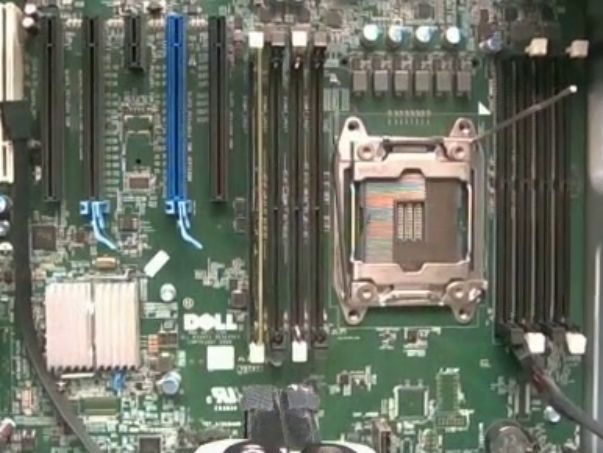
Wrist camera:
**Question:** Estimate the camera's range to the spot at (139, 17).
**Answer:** 0.284 metres

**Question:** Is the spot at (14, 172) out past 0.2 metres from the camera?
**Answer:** yes

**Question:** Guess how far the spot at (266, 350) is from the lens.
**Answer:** 0.306 metres

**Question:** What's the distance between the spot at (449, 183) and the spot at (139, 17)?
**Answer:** 0.172 metres

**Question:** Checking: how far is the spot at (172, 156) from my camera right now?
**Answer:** 0.292 metres

